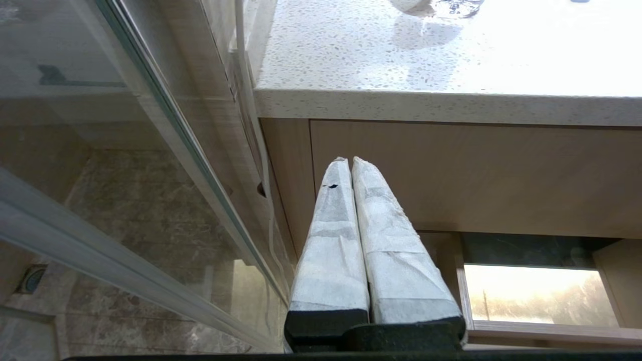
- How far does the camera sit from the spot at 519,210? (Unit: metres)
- 0.543 m
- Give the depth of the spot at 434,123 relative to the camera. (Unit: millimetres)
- 369 mm
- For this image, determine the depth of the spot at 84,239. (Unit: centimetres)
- 16.3 cm
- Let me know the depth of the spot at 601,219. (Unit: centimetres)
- 55.2 cm
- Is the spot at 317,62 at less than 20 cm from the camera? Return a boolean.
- False
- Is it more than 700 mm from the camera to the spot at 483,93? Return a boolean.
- False
